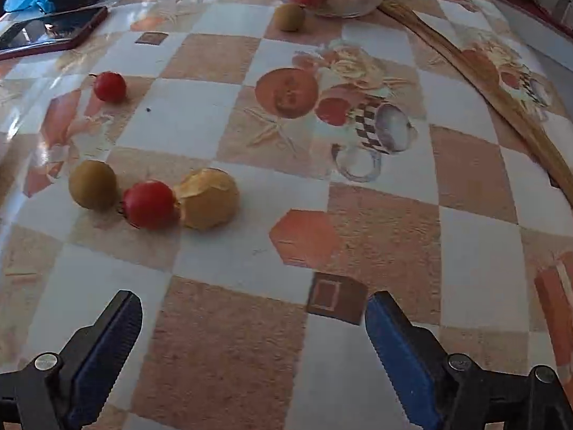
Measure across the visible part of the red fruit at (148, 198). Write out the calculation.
Real size: about 2.4 cm
Endpoints: (146, 180), (152, 231)
Size in the image = sqrt((152 - 146)^2 + (231 - 180)^2) = 51 px
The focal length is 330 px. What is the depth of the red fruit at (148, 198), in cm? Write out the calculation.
Distance = focal length * real size / size in the image = 330 * 2.4 / 51 = 15.5 cm
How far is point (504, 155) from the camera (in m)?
0.177
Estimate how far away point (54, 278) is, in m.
0.140
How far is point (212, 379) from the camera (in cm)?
11.9
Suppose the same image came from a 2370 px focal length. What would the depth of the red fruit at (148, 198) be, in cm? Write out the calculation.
Distance = focal length * real size / size in the image = 2370 * 2.4 / 51 = 111.5 cm
